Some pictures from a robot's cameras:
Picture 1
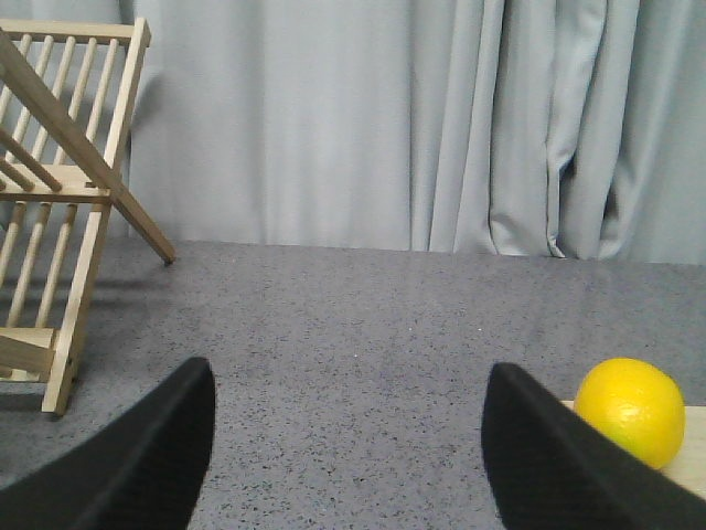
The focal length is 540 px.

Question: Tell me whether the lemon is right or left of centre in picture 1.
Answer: right

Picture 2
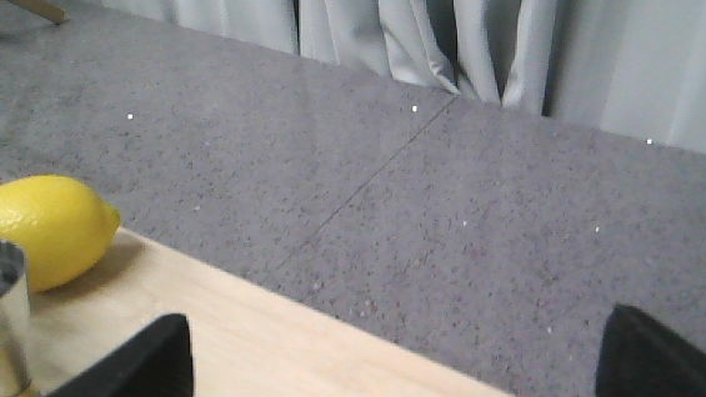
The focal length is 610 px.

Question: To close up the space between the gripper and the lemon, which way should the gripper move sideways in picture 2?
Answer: left

